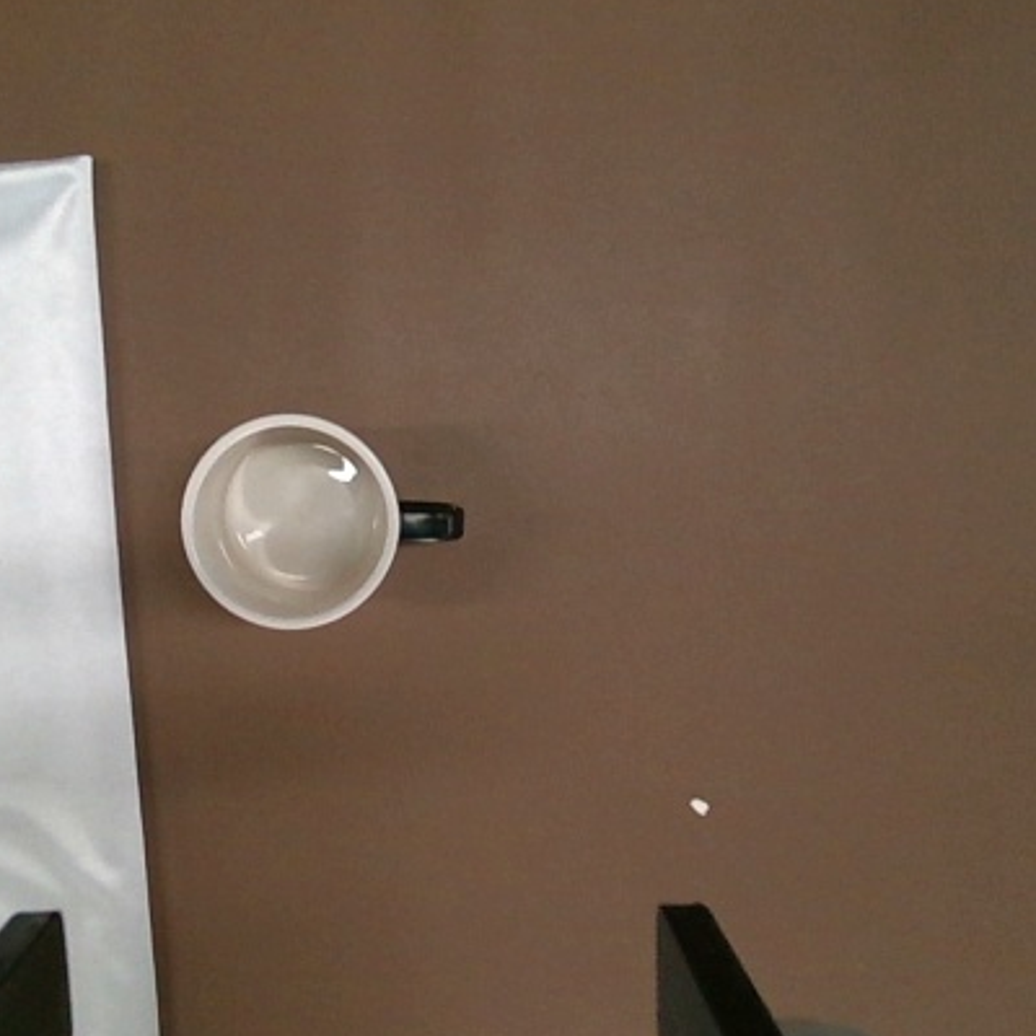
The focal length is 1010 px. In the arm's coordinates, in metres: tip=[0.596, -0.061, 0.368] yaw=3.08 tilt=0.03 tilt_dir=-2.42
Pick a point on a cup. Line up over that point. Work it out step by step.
Cup: at (296, 521)
Where the gripper would land: (389, 600)
Offset right in the picture ≈ -0.049 m
Offset up in the picture ≈ 0.042 m
Picture right, in the arm's axes = (cos(yaw), sin(yaw)) = (cos(3.08), sin(3.08)) = (-0.998, 0.062)
Picture up, in the arm's axes = (-sin(yaw), cos(yaw)) = (-0.062, -0.998)
Move = offset right * picture right + offset up * picture up = -0.049 * (-0.998, 0.062) + 0.042 * (-0.062, -0.998) = (0.046, -0.045) m
Target = tip + move = (0.596, -0.061) + (0.046, -0.045) = (0.642, -0.106) m
Length of the move = sqrt(0.046^2 + (-0.045)^2) = 0.064 m
Lined up to begin with (within 0.02 m)? 0.064 >= 0.02, so no
